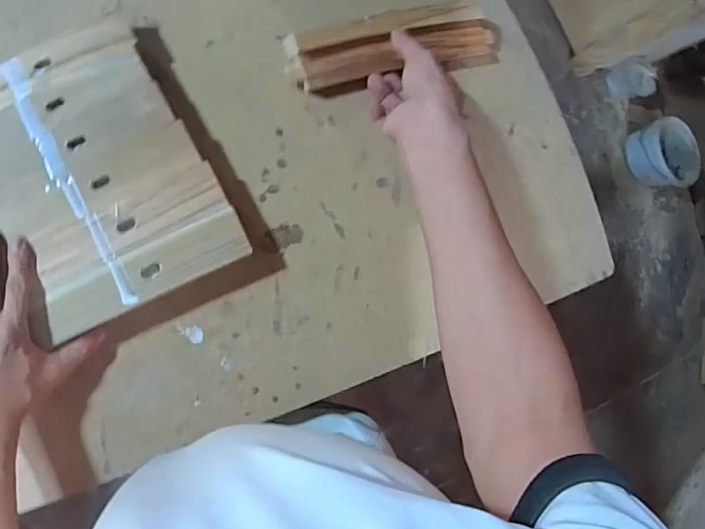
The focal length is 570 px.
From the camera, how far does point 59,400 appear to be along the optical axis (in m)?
0.457

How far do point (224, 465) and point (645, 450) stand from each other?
5.742 feet

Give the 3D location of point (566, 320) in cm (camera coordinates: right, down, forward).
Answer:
(63.5, 12.8, 159.5)

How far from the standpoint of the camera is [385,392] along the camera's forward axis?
1.328 m

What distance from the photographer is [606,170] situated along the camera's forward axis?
164.6 centimetres

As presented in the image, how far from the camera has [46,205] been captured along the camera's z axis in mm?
448

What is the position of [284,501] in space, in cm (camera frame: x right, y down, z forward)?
(-3.3, 12.7, 28.9)

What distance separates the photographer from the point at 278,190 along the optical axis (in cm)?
54.8

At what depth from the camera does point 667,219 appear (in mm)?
1702

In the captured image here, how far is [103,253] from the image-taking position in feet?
1.497

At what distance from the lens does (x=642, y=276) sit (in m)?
1.683

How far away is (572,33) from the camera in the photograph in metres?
1.524

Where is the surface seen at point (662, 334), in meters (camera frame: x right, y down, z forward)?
(1.042, 0.156, 1.683)
